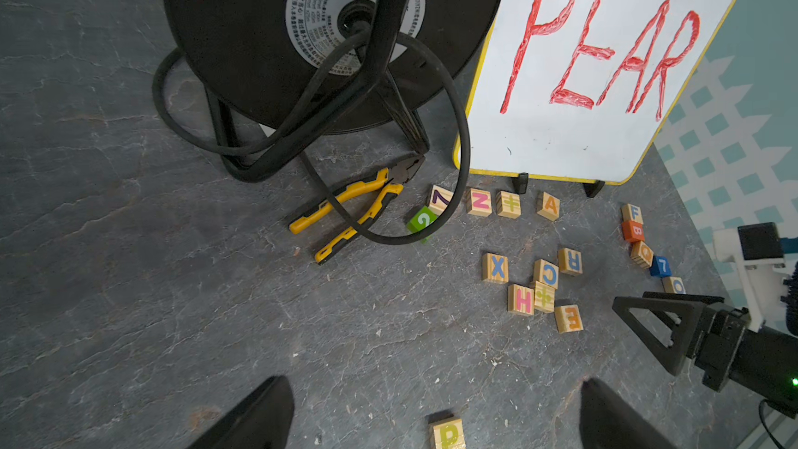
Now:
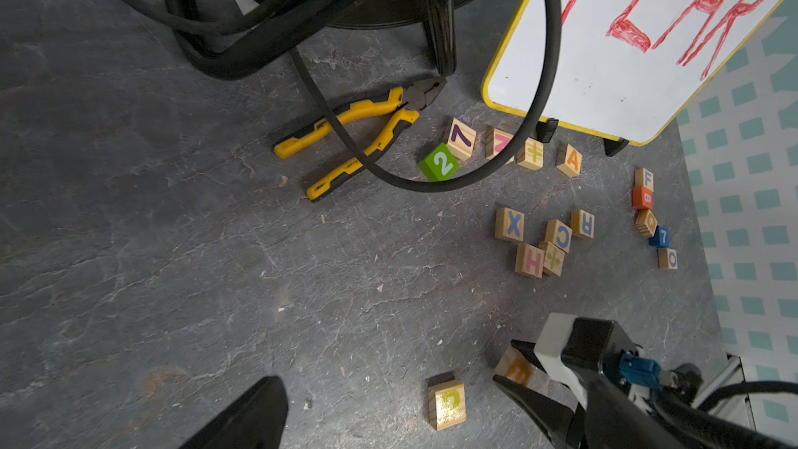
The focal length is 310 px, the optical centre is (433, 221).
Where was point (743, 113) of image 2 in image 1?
[721, 141]
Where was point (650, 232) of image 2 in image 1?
[646, 262]
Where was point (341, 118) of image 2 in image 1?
[339, 198]
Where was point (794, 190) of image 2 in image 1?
[791, 204]
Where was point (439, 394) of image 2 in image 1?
[437, 429]
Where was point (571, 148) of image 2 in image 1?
[547, 195]
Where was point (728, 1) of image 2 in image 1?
[652, 59]
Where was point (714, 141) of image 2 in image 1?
[702, 169]
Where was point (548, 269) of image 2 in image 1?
[539, 306]
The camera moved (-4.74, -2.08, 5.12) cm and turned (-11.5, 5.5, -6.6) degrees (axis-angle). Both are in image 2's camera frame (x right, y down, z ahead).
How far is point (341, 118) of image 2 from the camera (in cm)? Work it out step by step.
Match in image 1: (339, 198)
Lens distortion: small
With the camera's turn undone = (339, 198) rotated by (11.5, -5.5, 6.6) degrees = (308, 118)
Parallax in x = 308 − 341 = -33 px
Pixels from centre = 308 − 433 = -125 px
Depth = (focal length × move right − pixels from centre × move ahead) ÷ parallax = (310 × (-4.74) − (-125) × 5.12) ÷ (-33) = (-1469.4 − (-640)) ÷ (-33) = -829.4 ÷ (-33) = 25.1 cm
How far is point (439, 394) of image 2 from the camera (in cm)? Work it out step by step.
Match in image 1: (437, 429)
Lens distortion: small, but non-square pixels can throw off triangulation
Depth ≈ 26.4 cm
